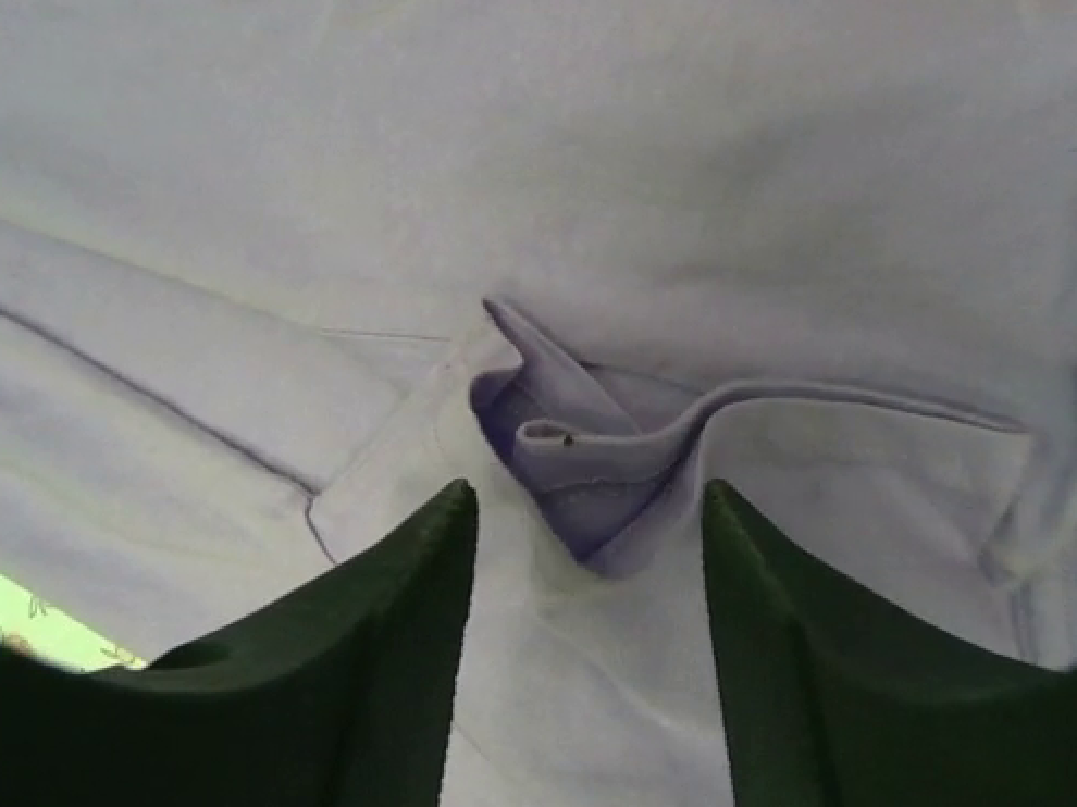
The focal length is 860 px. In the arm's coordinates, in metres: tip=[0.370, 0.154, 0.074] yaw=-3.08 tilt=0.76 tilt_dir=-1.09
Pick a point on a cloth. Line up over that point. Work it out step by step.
Cloth: pixel (838, 194)
Where the gripper would land: (670, 430)
Offset right in the picture ~ 0.034 m
Offset up in the picture ~ 0.053 m
Picture right, in the arm's axes = (cos(yaw), sin(yaw)) = (cos(-3.08), sin(-3.08)) = (-0.998, -0.062)
Picture up, in the arm's axes = (-sin(yaw), cos(yaw)) = (0.062, -0.998)
Move = offset right * picture right + offset up * picture up = 0.034 * (-0.998, -0.062) + 0.053 * (0.062, -0.998) = (-0.031, -0.055) m
New position = tip + move = (0.370, 0.154) + (-0.031, -0.055) = (0.339, 0.099) m
Distance to move = sqrt((-0.031)**2 + (-0.055)**2) = 0.063 m
Lined up to begin with (within 0.02 m)? 0.063 >= 0.02, so no
